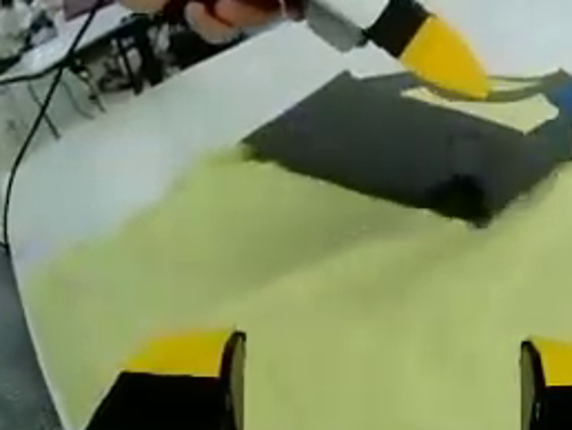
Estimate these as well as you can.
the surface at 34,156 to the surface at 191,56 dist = 94 inches
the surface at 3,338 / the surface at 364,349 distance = 10 inches
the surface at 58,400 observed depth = 10 inches
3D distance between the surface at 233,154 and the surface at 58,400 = 10 inches
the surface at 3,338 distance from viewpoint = 11 inches
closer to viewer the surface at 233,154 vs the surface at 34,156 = The surface at 233,154
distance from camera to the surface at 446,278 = 9 inches
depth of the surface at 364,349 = 8 inches
